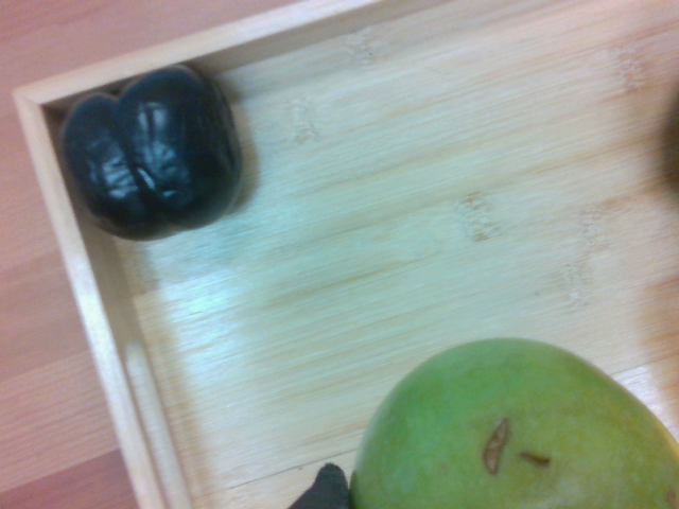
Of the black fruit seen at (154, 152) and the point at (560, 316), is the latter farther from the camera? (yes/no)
yes
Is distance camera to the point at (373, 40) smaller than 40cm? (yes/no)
yes
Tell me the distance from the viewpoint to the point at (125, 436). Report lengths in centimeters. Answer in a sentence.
The camera is separated from the point at (125, 436) by 23.4cm.
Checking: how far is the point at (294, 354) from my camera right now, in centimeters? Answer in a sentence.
Looking through the camera, the point at (294, 354) is about 24.5cm away.
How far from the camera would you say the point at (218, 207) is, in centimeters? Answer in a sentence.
The distance between the lens and the point at (218, 207) is 22.2cm.
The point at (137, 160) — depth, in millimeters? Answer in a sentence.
The range from the camera to the point at (137, 160) is 205mm.
